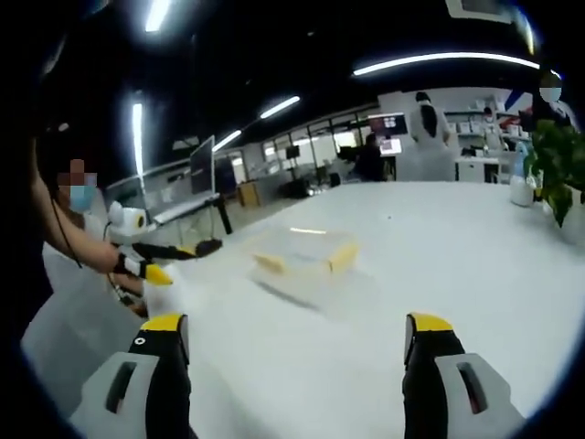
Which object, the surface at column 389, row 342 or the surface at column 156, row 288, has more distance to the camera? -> The surface at column 156, row 288
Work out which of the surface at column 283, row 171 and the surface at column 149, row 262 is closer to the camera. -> The surface at column 149, row 262
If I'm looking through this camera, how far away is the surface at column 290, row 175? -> Roughly 16.7 feet
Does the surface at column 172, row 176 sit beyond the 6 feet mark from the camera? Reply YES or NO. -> YES
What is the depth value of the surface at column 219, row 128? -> Roughly 14.3 feet
